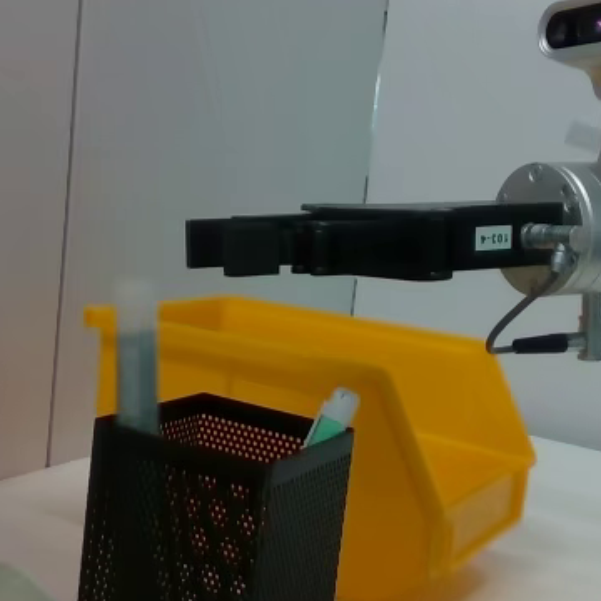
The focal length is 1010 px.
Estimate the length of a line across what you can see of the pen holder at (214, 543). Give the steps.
Physical size: about 9.6 cm
Edges: (83, 542), (336, 566)
Size in pixels = sqrt((336 - 83)^2 + (566 - 542)^2) = 254 px
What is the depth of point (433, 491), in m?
0.457
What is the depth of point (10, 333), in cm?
61.8
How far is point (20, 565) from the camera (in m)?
0.506
